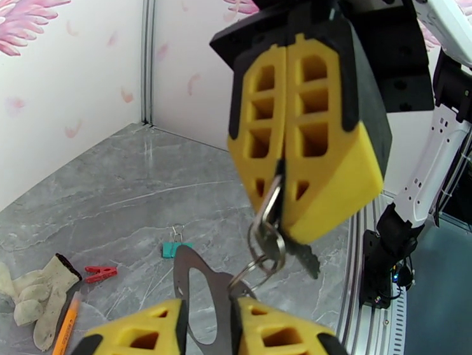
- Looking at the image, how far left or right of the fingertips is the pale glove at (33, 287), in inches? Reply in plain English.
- With respect to the gripper tips, the lateral displacement of the pale glove at (33, 287) is 10.8 in left.
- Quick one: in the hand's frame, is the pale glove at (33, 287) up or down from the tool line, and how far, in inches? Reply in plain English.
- In the tool frame, the vertical correction needed to align with the pale glove at (33, 287) is 8.2 in down.
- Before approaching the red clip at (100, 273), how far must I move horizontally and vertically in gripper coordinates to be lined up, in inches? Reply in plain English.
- The in-plane displacement from the gripper axis to the red clip at (100, 273) amounts to 7.1 in left and 9.1 in down.
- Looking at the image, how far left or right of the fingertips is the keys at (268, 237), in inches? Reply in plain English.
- With respect to the gripper tips, the lateral displacement of the keys at (268, 237) is 0.6 in right.
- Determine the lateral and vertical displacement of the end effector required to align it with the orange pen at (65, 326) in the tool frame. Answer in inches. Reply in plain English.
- The in-plane displacement from the gripper axis to the orange pen at (65, 326) amounts to 8.4 in left and 9.5 in down.
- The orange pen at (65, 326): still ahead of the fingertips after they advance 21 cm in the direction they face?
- no
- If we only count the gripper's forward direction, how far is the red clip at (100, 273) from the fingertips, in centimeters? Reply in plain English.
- The remaining forward travel before the fingers are even with the red clip at (100, 273) is 20.8 cm.
